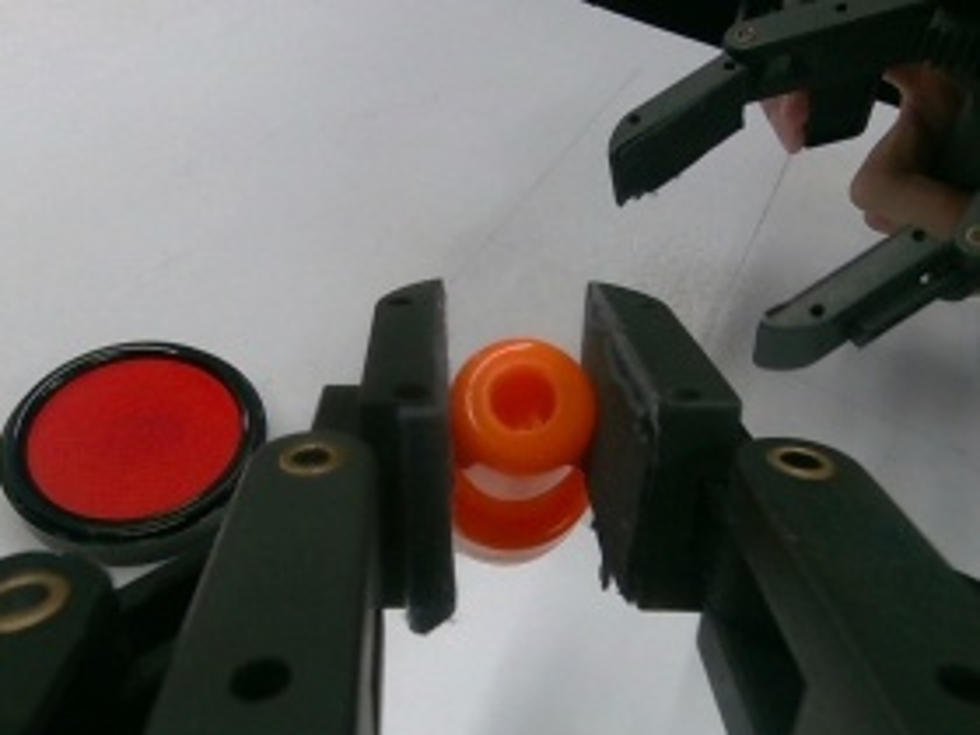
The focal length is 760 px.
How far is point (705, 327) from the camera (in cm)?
28.6
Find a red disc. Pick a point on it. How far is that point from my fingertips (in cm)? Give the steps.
Where the fingertips would meet: pixel (495, 387), depth ≈ 10.8 cm
Red disc: pixel (138, 425), depth ≈ 20.9 cm
Forward = object depth − fingertip depth = 20.9 − 10.8 = 10.1 cm
Right of the fingertips ≈ -9.4 cm
Down from the fingertips ≈ 0.6 cm
Distance = √(forward² + right² + down²) = √(10.1² + (-9.4)² + 0.6²) = 13.8 cm
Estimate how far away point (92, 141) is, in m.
0.305
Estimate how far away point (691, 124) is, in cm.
19.4
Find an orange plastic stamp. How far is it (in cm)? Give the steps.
Pixel: (519, 386)
Opposite edges: (523, 341), (523, 561)
Span in pixels = 561 − 341 = 220 px
Physical span ≈ 3.3 cm
Depth = focal length × physical span ÷ span in pixels = 760 × 3.3 ÷ 220 = 11.4 cm
